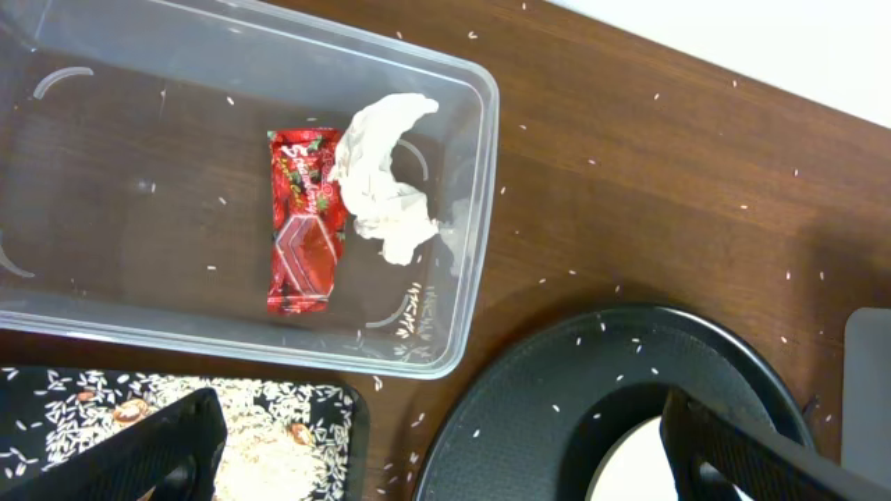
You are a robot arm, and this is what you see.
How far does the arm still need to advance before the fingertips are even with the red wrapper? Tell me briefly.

Approx. 0.236 m.

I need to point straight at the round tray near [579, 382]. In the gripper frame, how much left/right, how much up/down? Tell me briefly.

Move 0.107 m to the right and 0.181 m down.

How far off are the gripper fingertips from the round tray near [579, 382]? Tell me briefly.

It's 0.296 m.

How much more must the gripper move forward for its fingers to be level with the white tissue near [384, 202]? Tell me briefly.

The white tissue near [384, 202]: 0.236 m.

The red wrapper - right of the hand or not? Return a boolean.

False

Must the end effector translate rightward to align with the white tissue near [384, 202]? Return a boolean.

False

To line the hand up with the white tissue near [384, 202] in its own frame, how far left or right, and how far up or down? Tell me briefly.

Move 0.044 m to the left and 0.039 m down.

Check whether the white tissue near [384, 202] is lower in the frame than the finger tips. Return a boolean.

False.

